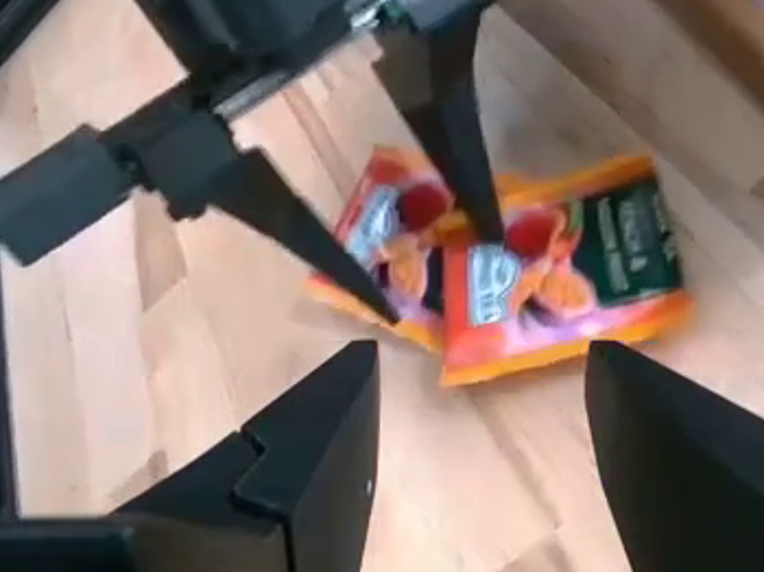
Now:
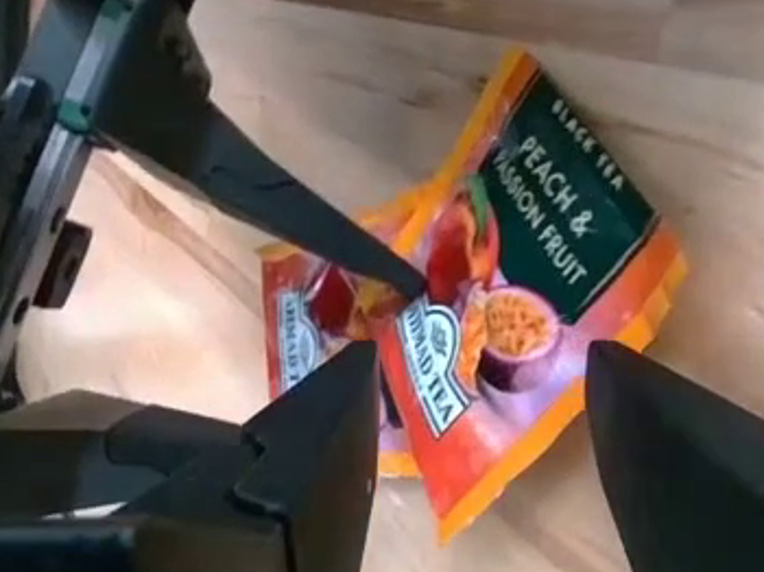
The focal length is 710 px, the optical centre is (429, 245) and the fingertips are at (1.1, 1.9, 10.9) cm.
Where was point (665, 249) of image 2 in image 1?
[676, 302]
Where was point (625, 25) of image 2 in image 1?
[716, 181]
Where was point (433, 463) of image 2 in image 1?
[459, 340]
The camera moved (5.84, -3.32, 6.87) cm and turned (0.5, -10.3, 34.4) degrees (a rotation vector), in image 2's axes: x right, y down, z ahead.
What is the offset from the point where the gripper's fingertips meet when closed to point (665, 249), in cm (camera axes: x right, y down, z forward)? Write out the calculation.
Match in image 1: (676, 302)
Lens distortion: small
With the camera's turn undone = (676, 302) rotated by (-0.5, 10.3, -34.4) degrees = (812, 111)
Shift in x = 812 - 665 = 147 px
Pixels from centre = 812 - 429 = 383 px
Depth = (focal length * move right - pixels from centre * move ahead) / shift = (710 * 5.84 - 383 * 6.87) / 147 = (4146.4 - 2631.21) / 147 = 1515.19 / 147 = 10.3 cm
Right of the camera = (x - centre x) * depth / focal length = (665 - 429) * 10.3 / 710 = 3.4 cm
Down from the camera = (y - centre y) * depth / focal length = (249 - 245) * 10.3 / 710 = 0.1 cm
From the fingertips = (right, down, depth) - fingertips = (3.4, 0.1, 10.3) - (1.1, 1.9, 10.9) = (2.3, -1.8, -0.6) cm
Is that point where the fingertips would close? no
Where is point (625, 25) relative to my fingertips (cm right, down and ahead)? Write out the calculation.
Match in image 1: (716, 181)
Lens distortion: small
With the camera's turn undone = (716, 181) rotated by (-0.5, 10.3, -34.4) degrees = (773, -21)
Shift in x = 773 - 625 = 148 px
Pixels from centre = 773 - 429 = 344 px
Depth = (focal length * move right - pixels from centre * move ahead) / shift = (710 * 5.84 - 344 * 6.87) / 148 = (4146.4 - 2363.28) / 148 = 1783.12 / 148 = 12.0 cm
Right of the camera = (x - centre x) * depth / focal length = (625 - 429) * 12.0 / 710 = 3.3 cm
Down from the camera = (y - centre y) * depth / focal length = (25 - 245) * 12.0 / 710 = -3.7 cm
From the fingertips = (right, down, depth) - fingertips = (3.3, -3.7, 12.0) - (1.1, 1.9, 10.9) = (2.2, -5.6, 1.1) cm
Is that point where the fingertips would close? no
